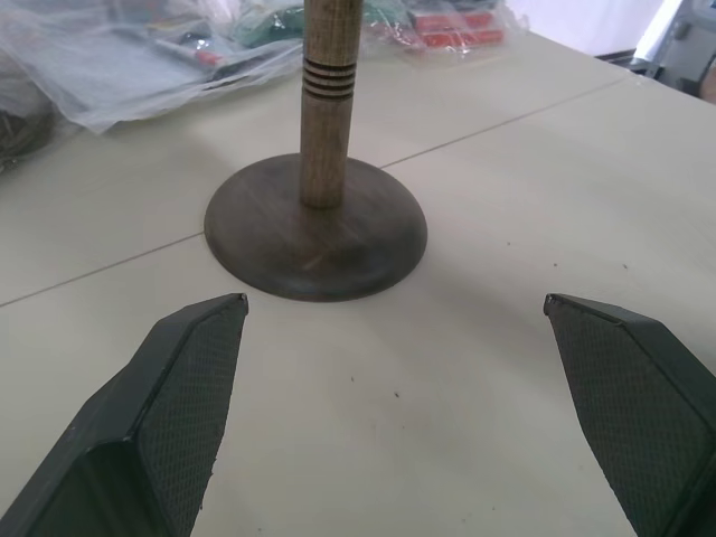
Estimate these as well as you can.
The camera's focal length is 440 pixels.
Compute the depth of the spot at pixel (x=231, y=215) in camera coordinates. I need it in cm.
30.4 cm
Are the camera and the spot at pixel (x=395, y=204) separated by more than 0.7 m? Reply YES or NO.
NO
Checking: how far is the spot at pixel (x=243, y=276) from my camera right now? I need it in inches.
10.8 in
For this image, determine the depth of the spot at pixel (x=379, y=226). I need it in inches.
12.3 in
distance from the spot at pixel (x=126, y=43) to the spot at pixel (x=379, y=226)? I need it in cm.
34.4 cm
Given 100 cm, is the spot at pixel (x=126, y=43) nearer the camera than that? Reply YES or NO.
YES
